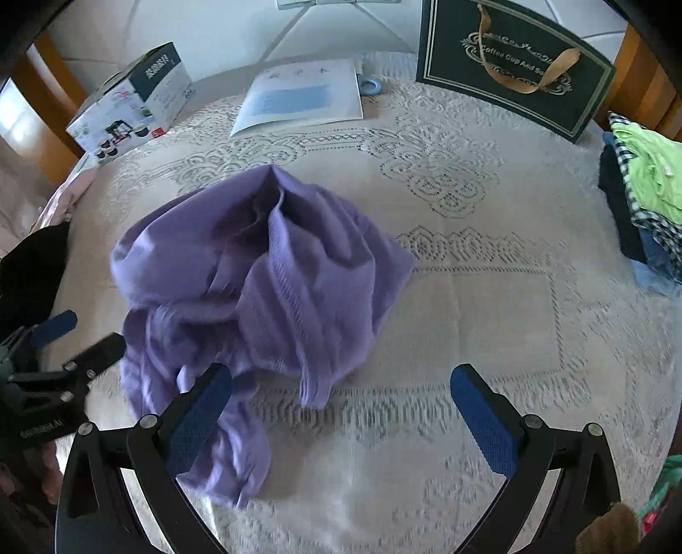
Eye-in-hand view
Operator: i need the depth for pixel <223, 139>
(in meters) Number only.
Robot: 0.278
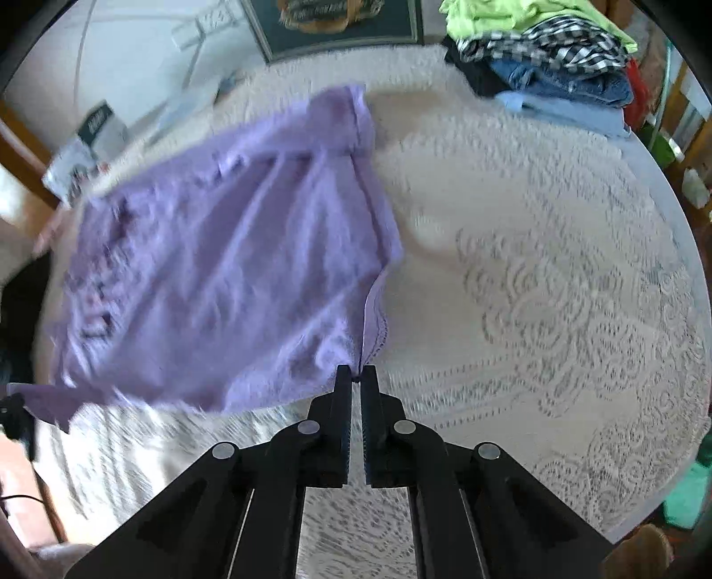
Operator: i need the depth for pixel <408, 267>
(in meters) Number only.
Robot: 0.178
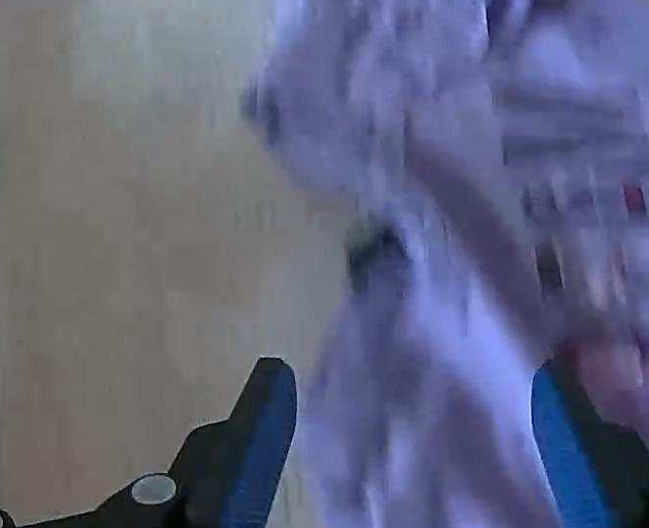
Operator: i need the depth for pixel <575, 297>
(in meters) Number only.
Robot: 0.267
